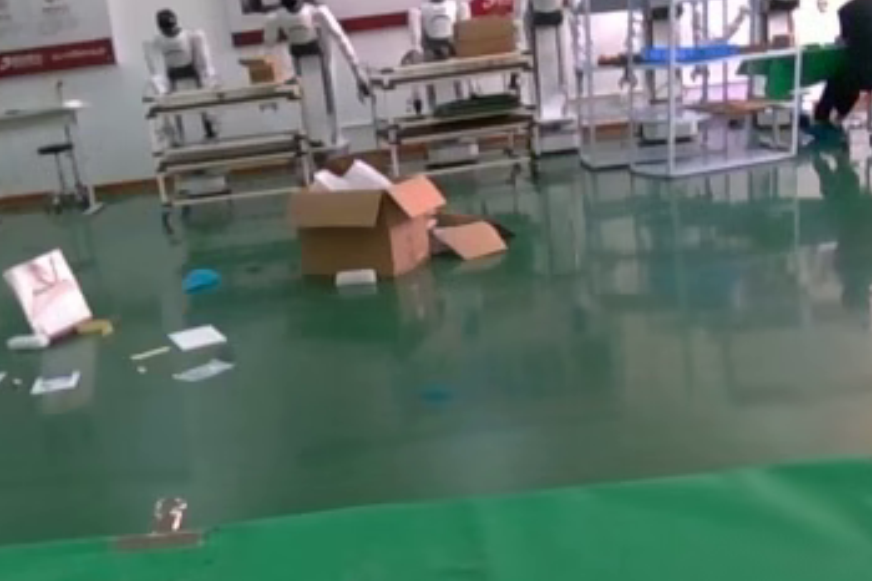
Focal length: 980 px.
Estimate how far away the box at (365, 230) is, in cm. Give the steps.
Actual size ≈ 58.8 cm
Opposite edges: (300, 238), (428, 224)
Size in pixels = √((428 - 300)² + (238 - 224)²) = 129 px
Depth = focal length · actual size / size in pixels = 980 · 58.8 / 129 = 446.7 cm
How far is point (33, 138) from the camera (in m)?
7.250
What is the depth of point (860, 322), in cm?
356.5
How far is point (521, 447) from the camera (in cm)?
286.9
